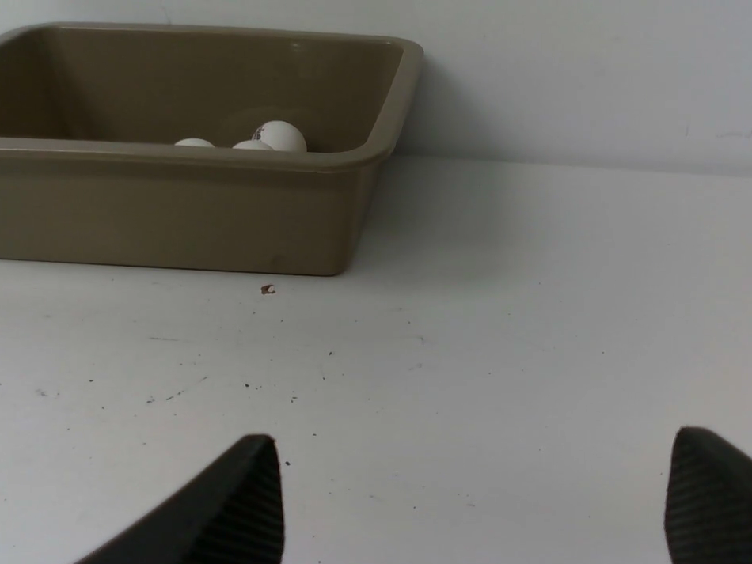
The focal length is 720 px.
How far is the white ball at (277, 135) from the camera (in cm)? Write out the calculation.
Real span ≈ 3.8 cm
Edges: (254, 134), (303, 137)
Span in the image = √((303 − 254)² + (137 − 134)²) = 49 px
Distance = focal length × real span / span in the image = 720 × 3.8 / 49 = 55.8 cm
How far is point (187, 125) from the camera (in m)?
0.573
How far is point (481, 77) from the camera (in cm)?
55.9
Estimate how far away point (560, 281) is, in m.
0.446
